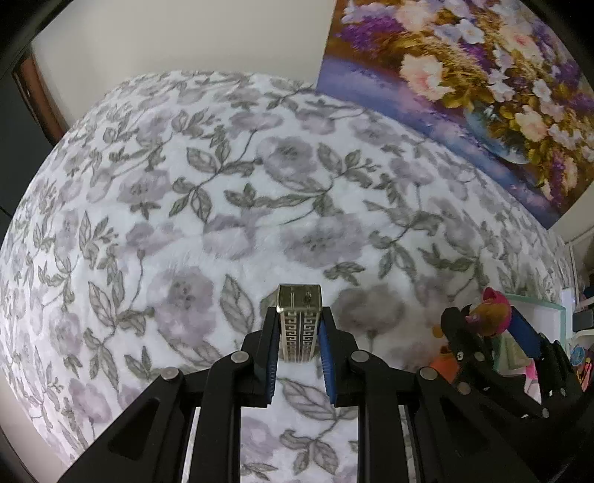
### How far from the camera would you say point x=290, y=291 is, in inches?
Maybe 4.2 inches.

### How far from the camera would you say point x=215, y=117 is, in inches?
Maybe 10.0 inches.

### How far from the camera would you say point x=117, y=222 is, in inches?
Maybe 7.4 inches.

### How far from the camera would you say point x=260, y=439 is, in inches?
Maybe 5.5 inches.

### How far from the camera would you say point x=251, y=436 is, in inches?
Maybe 5.5 inches.

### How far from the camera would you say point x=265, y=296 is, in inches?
Maybe 7.2 inches.

